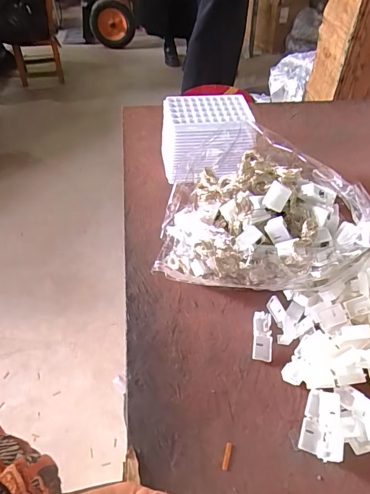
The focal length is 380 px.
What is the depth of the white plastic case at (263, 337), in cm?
41.9
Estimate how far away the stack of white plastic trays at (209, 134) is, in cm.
60.9
